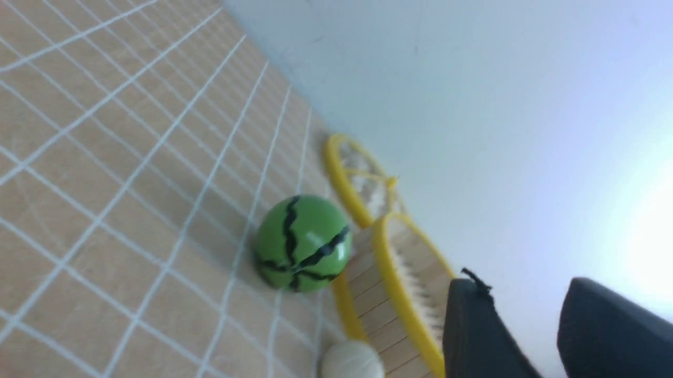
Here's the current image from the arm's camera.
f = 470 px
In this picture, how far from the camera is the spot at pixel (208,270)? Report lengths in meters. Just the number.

0.323

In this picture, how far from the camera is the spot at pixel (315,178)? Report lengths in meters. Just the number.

0.599

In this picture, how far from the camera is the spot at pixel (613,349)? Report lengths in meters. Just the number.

0.094

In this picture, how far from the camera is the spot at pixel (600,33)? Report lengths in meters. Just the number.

0.668

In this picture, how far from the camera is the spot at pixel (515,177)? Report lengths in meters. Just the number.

0.817

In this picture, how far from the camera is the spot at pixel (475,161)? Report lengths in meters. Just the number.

0.802

